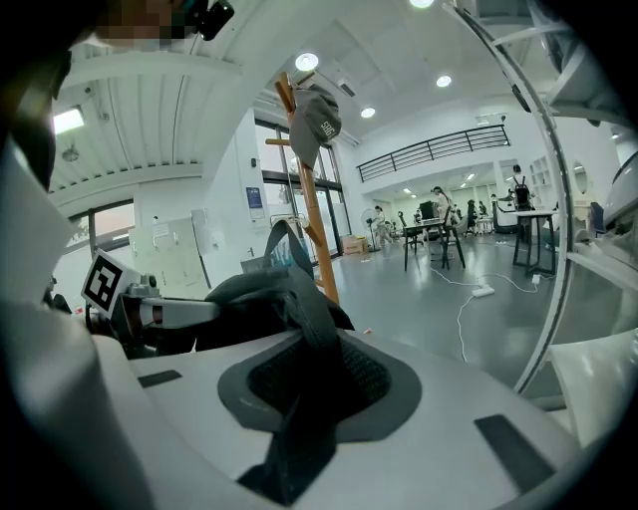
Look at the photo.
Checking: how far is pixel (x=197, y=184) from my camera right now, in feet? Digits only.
6.7

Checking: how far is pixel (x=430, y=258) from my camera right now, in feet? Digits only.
8.6

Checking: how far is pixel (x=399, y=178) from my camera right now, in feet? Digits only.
16.0

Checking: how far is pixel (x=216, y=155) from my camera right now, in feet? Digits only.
5.8

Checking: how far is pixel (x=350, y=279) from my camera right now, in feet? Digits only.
8.9

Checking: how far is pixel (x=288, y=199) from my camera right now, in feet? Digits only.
12.3

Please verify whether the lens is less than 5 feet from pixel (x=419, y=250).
no

